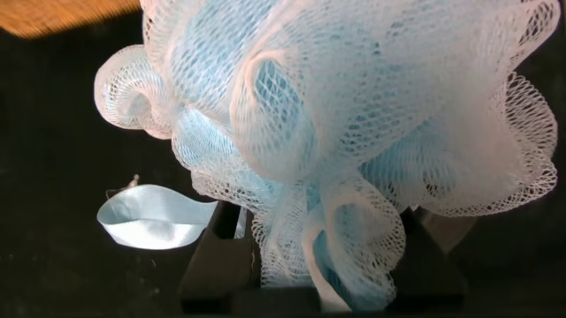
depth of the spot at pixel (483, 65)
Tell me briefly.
The distance from the camera to the spot at pixel (483, 65) is 61 millimetres.
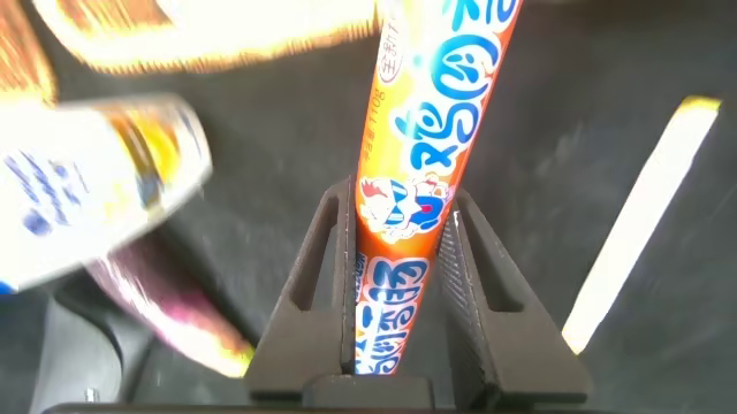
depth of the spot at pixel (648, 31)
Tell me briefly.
The distance from the camera to the spot at pixel (648, 31) is 176 millimetres.
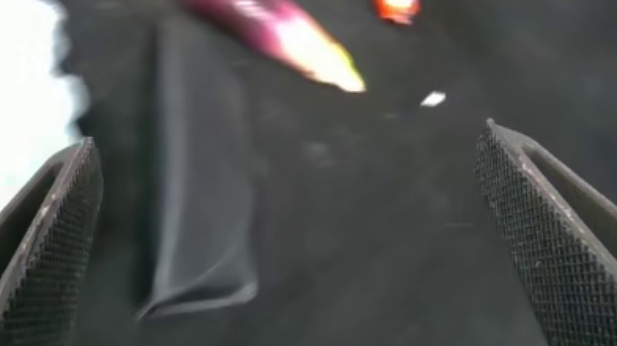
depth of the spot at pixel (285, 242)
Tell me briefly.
The distance from the camera to the spot at pixel (285, 242) is 328 millimetres.
